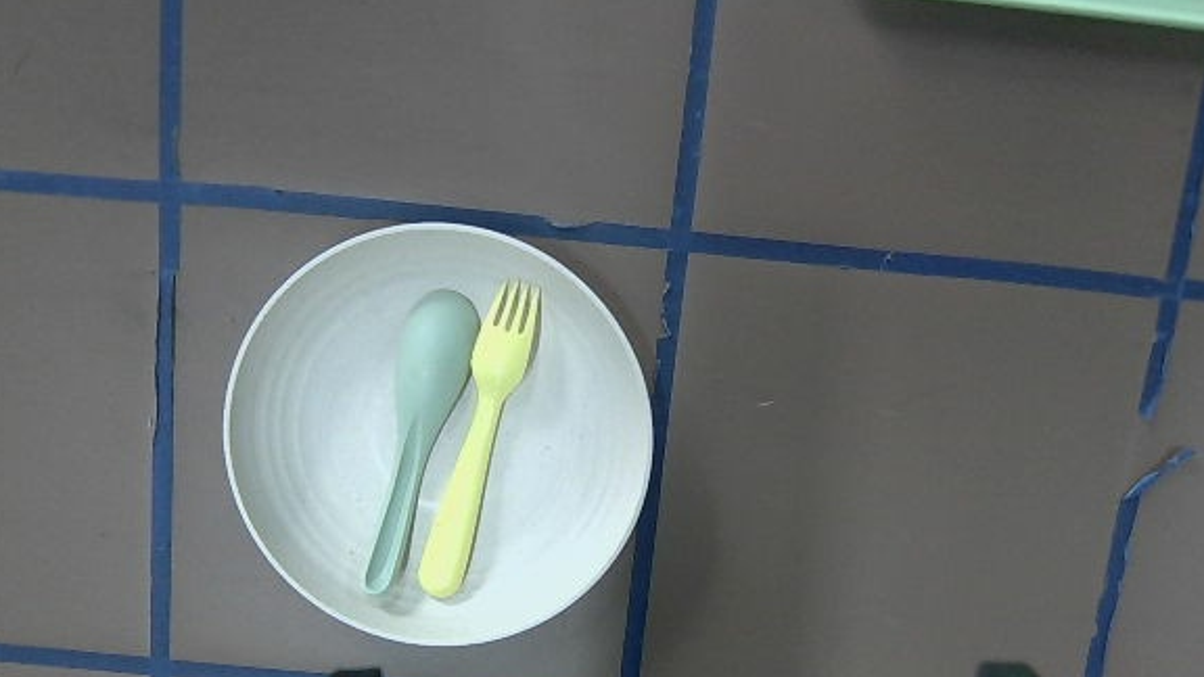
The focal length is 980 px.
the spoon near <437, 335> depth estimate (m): 0.449
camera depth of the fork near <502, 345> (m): 0.449
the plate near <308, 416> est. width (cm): 19.4
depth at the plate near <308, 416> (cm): 46.2
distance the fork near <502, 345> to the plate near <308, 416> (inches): 3.9
